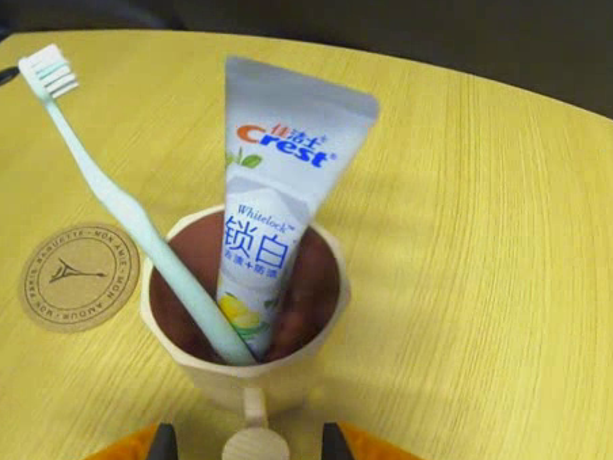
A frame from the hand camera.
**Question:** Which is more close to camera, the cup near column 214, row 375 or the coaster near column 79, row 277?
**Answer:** The cup.

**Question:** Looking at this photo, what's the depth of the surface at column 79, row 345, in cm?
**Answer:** ~22.4 centimetres.

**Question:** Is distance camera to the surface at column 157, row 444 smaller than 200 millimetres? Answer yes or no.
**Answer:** Yes.

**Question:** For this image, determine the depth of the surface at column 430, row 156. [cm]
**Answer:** ~32.6 centimetres.

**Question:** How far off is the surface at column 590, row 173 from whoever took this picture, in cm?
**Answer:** ~32.0 centimetres.

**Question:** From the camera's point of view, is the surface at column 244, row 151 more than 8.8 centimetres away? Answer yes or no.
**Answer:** Yes.

